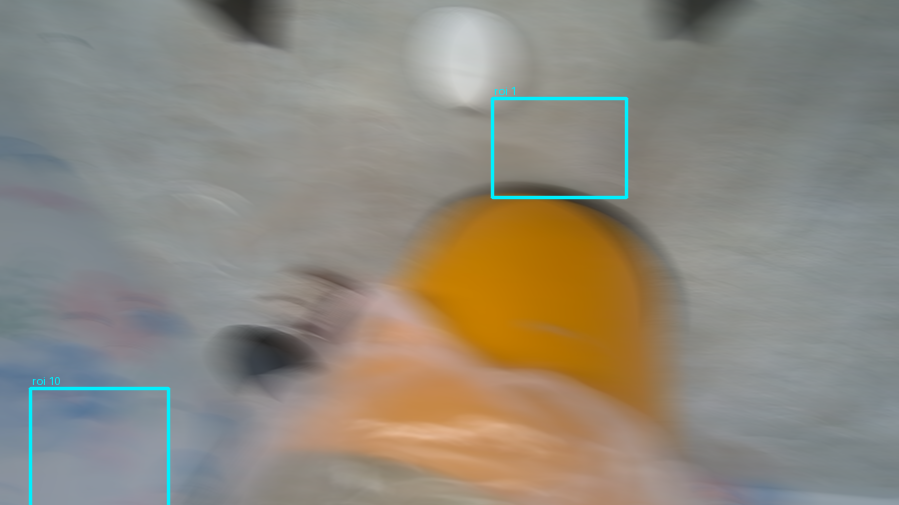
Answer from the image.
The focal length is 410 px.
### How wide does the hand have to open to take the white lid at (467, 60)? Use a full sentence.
The white lid at (467, 60) is approximately 61 mm in width.

